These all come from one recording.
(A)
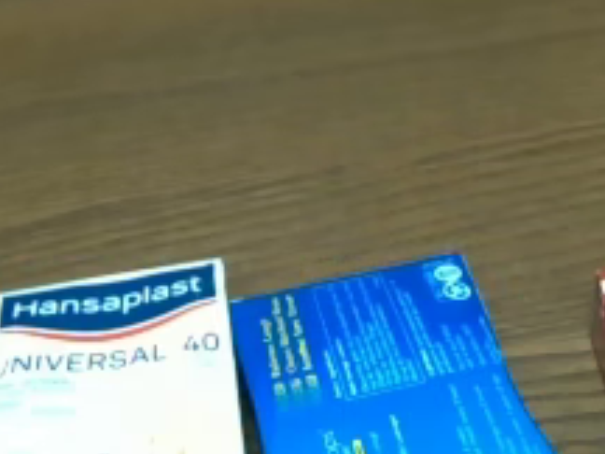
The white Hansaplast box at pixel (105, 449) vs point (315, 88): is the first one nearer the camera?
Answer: yes
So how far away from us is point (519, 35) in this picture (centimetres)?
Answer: 47.6 centimeters
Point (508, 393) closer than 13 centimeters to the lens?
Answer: no
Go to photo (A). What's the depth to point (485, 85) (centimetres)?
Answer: 44.3 centimeters
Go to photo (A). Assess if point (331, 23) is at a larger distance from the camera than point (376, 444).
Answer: yes
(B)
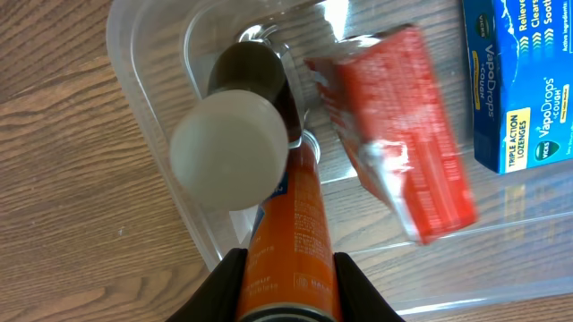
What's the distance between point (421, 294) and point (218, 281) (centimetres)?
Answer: 22.7 centimeters
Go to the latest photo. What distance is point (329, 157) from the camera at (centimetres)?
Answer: 19.5 centimeters
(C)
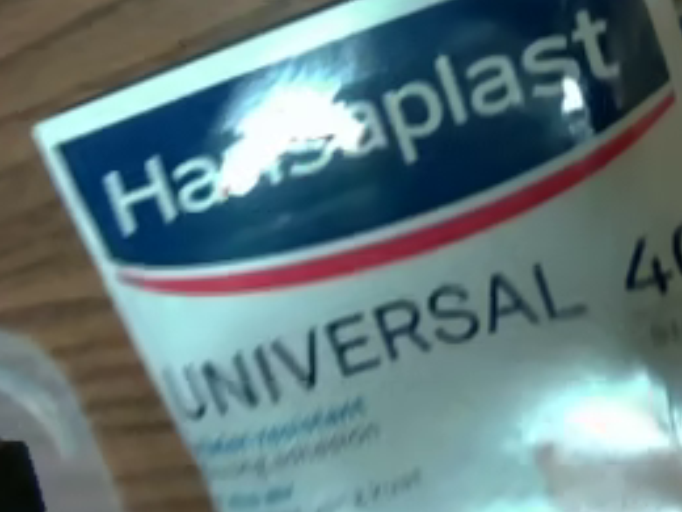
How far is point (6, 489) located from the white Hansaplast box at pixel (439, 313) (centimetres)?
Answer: 5.1 centimeters
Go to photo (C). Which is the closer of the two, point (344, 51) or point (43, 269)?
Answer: point (344, 51)
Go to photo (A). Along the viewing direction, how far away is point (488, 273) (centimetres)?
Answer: 34.3 centimeters
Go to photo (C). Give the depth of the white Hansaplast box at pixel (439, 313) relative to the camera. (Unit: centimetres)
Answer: 10.4 centimeters
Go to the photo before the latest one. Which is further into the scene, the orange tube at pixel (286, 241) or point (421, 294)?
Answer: point (421, 294)
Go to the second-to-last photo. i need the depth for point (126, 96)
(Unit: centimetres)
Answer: 18.5 centimeters
